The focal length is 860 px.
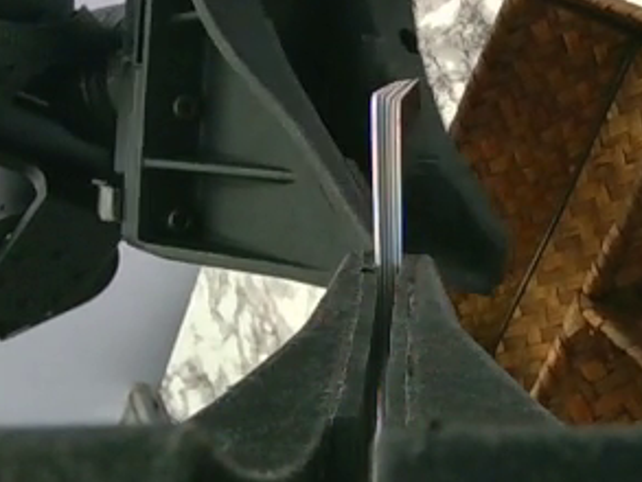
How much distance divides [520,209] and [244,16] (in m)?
0.209

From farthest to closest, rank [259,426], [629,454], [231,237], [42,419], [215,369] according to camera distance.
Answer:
1. [42,419]
2. [215,369]
3. [231,237]
4. [259,426]
5. [629,454]

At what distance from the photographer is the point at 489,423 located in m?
0.077

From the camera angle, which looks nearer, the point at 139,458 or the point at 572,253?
the point at 139,458

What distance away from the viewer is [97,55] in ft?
0.967

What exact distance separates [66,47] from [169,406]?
0.564 metres

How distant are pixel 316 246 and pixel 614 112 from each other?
0.230 metres

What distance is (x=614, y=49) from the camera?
36.4 centimetres

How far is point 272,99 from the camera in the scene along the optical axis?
204 mm

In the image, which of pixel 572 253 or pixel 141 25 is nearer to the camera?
pixel 141 25

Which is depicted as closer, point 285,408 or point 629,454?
point 629,454

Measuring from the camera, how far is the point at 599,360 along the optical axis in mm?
290

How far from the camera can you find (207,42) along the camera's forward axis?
23.3 cm

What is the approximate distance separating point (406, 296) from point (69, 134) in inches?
8.91

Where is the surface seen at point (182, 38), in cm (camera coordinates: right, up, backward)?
(-3.7, 5.4, -23.2)

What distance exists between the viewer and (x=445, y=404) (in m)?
0.083

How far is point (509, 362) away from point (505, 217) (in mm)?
74

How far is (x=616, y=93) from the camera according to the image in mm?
376

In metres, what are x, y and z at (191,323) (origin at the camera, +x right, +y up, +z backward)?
(-0.114, -0.072, -0.805)

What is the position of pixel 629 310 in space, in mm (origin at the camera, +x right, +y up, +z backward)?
(105, -24, -284)

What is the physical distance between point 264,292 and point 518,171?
33.9 centimetres

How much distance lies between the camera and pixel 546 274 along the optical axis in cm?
40.1

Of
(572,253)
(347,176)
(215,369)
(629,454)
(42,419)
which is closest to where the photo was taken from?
(629,454)
